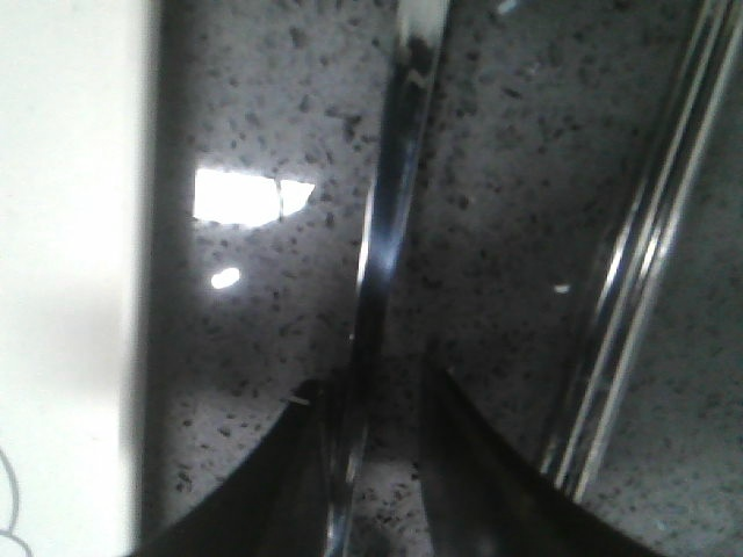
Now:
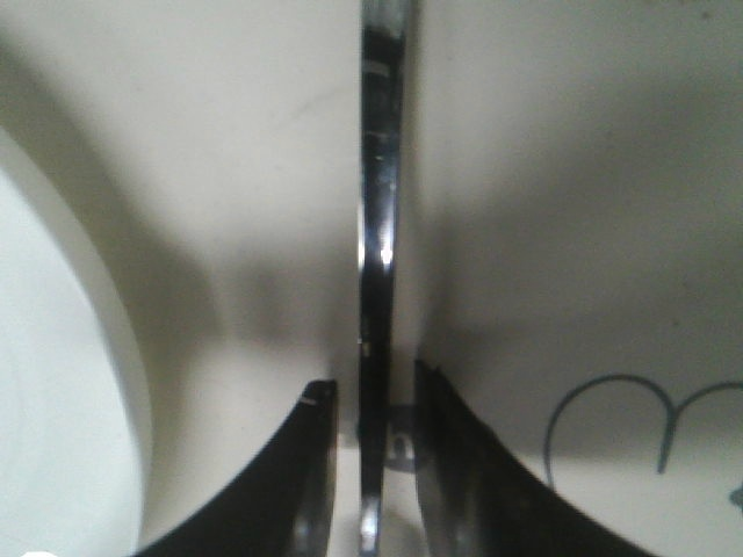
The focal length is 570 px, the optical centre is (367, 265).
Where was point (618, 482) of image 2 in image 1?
out of view
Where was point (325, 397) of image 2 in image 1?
on the gripper
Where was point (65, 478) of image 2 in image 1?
out of view
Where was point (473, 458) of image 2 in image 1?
on the gripper
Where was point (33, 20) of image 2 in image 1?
out of view
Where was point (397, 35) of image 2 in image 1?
moved
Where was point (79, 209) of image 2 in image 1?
out of view
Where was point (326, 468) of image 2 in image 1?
on the gripper
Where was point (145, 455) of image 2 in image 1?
out of view
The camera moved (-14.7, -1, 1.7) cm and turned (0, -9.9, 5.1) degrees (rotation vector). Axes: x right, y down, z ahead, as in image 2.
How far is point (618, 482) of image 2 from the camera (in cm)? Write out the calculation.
Match in image 1: out of view, so can't triangulate
Estimated depth ≈ 12.8 cm
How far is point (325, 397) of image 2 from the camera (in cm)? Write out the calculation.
Match in image 1: it moves with the camera, so can't triangulate
Estimated depth ≈ 10.3 cm
